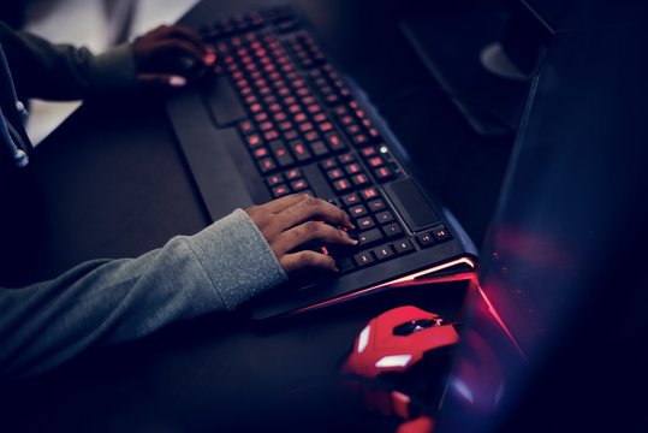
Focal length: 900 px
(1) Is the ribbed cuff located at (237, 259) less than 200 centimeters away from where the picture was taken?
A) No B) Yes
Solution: B
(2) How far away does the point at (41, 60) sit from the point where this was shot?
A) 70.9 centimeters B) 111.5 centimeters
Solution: B
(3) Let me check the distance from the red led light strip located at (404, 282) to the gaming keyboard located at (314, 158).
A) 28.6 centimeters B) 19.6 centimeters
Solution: B
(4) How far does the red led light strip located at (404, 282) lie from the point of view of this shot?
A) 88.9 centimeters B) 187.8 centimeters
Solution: A
